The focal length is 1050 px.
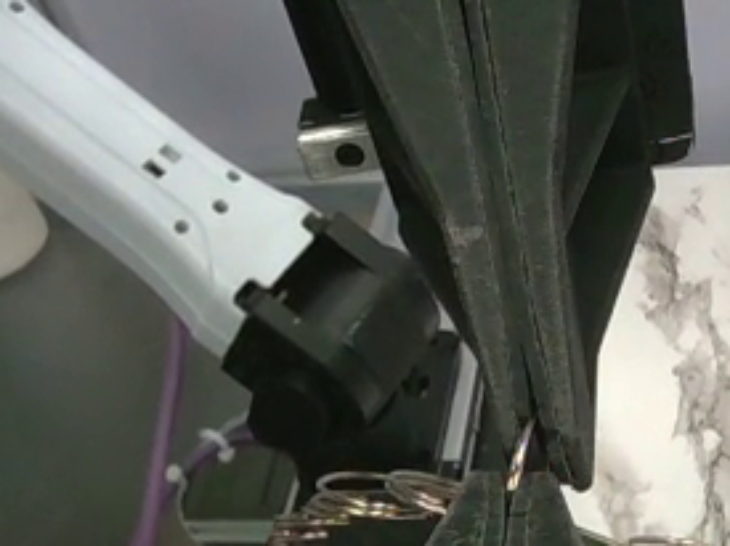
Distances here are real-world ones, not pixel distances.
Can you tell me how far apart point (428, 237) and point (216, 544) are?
38.7 centimetres

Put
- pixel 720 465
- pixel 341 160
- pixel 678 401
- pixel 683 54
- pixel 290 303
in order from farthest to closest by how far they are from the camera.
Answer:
pixel 678 401, pixel 720 465, pixel 290 303, pixel 341 160, pixel 683 54

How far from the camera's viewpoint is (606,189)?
19.2cm

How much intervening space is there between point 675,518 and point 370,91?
1.173 feet

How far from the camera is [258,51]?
738 mm

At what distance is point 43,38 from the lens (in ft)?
1.519

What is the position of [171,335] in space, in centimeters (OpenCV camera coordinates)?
(-11.7, 3.9, 67.1)

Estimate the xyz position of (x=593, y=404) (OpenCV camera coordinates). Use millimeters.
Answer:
(34, 20, 155)

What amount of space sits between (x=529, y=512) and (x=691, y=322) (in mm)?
479

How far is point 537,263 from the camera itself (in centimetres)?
14.7

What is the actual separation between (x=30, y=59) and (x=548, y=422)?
1.198ft

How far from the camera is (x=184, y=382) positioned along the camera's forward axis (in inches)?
25.09

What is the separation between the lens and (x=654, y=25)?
18.4 centimetres

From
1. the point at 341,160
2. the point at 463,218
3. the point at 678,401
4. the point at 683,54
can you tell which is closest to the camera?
the point at 463,218

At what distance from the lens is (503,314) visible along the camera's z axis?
147mm

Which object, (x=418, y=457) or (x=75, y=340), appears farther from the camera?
(x=75, y=340)

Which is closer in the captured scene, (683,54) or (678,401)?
(683,54)

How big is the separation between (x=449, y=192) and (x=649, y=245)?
503mm

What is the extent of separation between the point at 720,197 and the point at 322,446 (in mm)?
321

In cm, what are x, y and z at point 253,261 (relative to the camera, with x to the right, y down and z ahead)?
(-4.5, -0.4, 45.0)

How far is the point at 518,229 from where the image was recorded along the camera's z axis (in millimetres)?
148

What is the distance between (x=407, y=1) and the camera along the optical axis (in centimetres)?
15.5

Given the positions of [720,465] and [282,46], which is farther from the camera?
[282,46]
